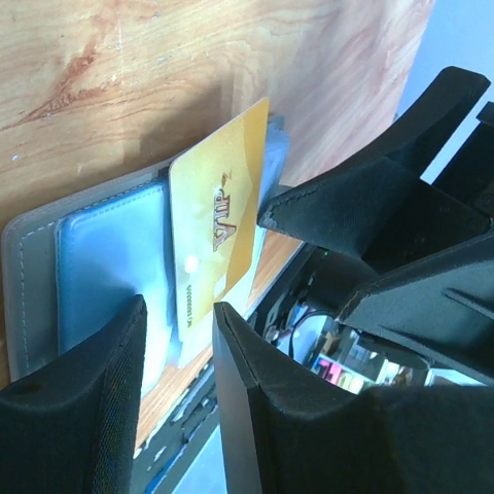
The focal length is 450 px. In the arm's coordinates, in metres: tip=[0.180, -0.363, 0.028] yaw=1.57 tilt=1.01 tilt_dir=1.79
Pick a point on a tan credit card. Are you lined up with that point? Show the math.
Tan credit card: at (216, 172)
Going straight down, the gripper lands at: (158, 296)
Offset right in the image ≈ 0.029 m
Offset up in the image ≈ 0.036 m
Image right, in the arm's axes = (cos(yaw), sin(yaw)) = (cos(1.57), sin(1.57)) = (0.001, 1.000)
Image up, in the arm's axes = (-sin(yaw), cos(yaw)) = (-1.000, 0.001)
Move = offset right × image right + offset up × image up = 0.029 × (0.001, 1.000) + 0.036 × (-1.000, 0.001) = (-0.036, 0.029) m
New position = tip + move = (0.180, -0.363) + (-0.036, 0.029) = (0.144, -0.334) m
Length of the move = √((-0.036)² + 0.029²) = 0.046 m
Lined up (within 0.02 m)? 0.046 ≥ 0.02, so no
